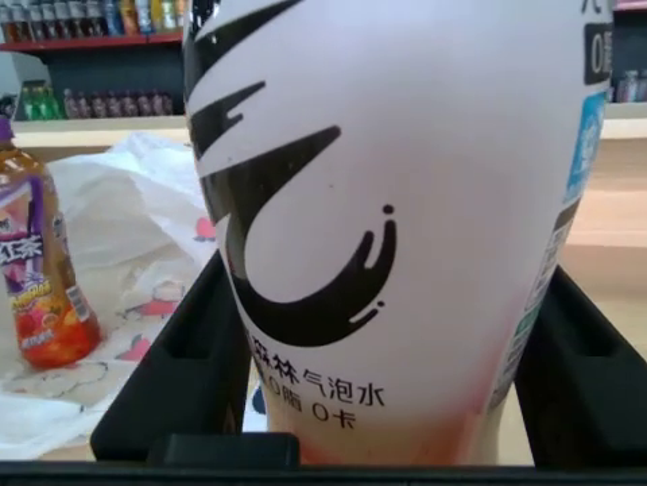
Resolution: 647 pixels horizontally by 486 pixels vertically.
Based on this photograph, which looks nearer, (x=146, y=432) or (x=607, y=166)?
(x=146, y=432)

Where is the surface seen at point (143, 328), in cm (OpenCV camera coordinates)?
(-18.0, 8.6, 45.6)

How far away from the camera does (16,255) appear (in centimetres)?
36.8

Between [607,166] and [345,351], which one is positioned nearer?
[345,351]

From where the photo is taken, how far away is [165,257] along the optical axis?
1.765ft

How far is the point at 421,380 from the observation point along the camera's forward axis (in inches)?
2.85

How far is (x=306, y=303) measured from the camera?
69mm

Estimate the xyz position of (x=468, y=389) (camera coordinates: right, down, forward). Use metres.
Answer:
(0.025, 0.025, 0.076)

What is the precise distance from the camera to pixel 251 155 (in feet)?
0.205

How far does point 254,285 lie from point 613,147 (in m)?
0.545

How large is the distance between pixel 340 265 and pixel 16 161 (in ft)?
1.262

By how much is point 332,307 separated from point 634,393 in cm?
5.1

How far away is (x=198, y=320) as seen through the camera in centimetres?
9.3

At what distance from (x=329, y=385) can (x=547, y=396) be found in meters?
0.043

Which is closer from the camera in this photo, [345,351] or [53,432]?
[345,351]

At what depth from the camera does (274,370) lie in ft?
0.270

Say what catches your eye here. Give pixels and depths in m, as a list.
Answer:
- white-labelled bottle (372, 231): 0.061 m

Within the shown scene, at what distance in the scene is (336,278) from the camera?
2.57 inches
